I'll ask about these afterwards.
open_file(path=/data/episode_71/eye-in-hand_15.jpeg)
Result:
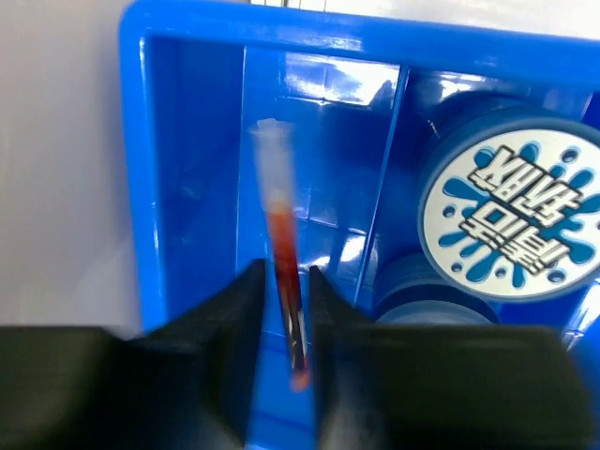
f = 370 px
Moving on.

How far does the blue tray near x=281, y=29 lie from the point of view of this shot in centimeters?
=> about 10.4 cm
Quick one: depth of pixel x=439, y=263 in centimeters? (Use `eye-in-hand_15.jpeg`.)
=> about 13.1 cm
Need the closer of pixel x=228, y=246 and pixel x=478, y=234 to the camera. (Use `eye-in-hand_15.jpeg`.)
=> pixel x=478, y=234
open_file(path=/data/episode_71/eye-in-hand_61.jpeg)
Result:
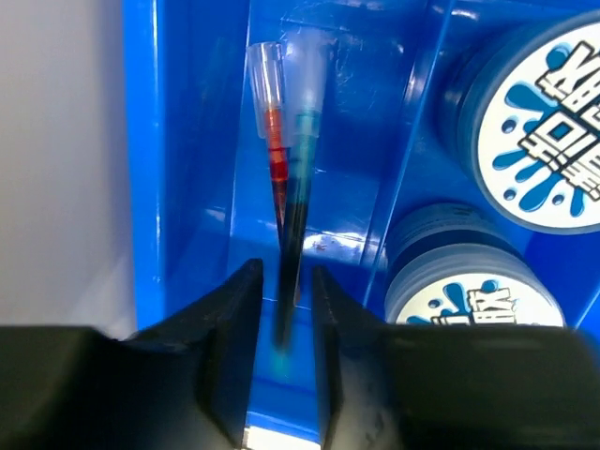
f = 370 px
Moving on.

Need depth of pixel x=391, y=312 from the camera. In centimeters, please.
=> about 14.2 cm
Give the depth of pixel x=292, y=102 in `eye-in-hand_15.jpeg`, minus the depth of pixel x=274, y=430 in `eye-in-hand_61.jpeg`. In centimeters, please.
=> 2.6 cm
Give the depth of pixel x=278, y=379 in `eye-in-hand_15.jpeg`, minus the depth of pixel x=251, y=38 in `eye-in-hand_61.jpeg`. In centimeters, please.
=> 4.7 cm
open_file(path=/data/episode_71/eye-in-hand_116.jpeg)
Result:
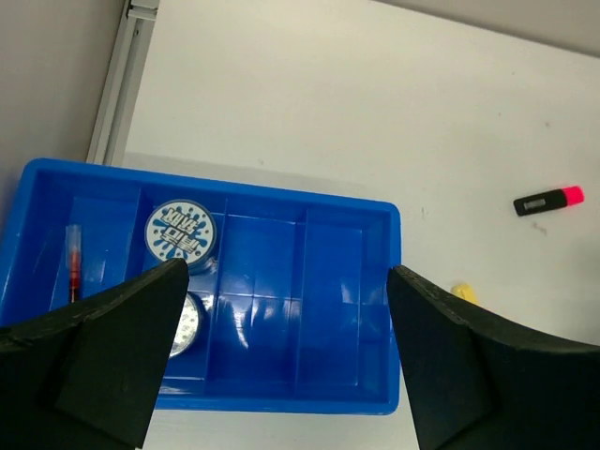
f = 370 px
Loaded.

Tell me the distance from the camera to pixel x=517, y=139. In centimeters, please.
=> about 52.8 cm
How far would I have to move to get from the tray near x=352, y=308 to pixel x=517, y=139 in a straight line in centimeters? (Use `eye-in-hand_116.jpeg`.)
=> about 35.3 cm
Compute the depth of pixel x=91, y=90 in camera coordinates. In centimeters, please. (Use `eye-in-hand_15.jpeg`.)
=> about 15.7 cm
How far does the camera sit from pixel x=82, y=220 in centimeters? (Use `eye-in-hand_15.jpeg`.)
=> about 17.7 cm
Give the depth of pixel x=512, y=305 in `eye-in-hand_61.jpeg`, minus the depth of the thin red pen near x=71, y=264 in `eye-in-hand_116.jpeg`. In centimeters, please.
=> -23.7 cm
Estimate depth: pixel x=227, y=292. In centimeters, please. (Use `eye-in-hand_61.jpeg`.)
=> about 10.6 cm
